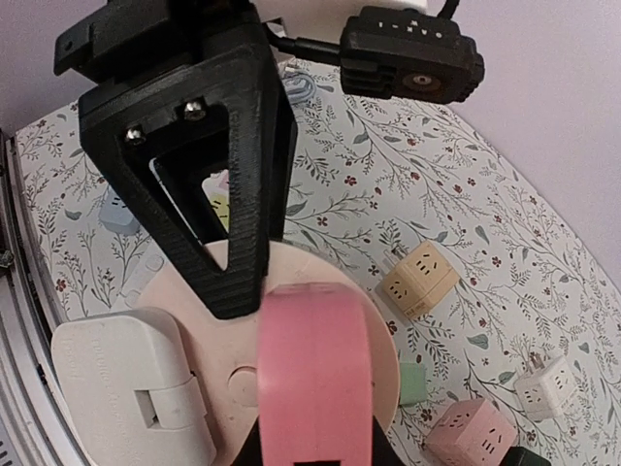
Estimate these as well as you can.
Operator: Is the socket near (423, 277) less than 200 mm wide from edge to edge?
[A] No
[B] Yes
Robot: [B]
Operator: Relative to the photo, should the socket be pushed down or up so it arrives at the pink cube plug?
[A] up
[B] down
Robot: [B]
